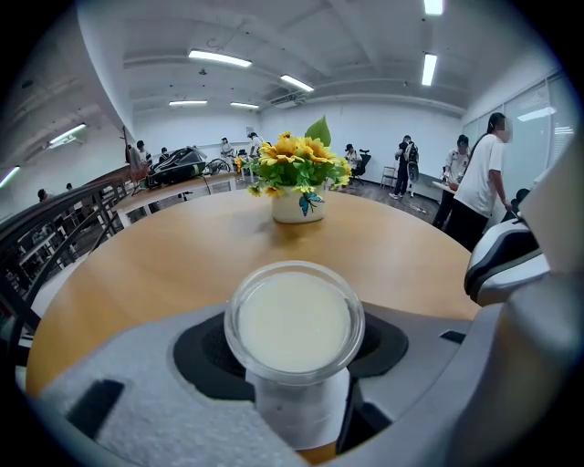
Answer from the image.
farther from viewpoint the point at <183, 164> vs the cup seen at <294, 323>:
the point at <183, 164>
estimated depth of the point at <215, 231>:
0.267 m
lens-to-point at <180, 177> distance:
0.845 m
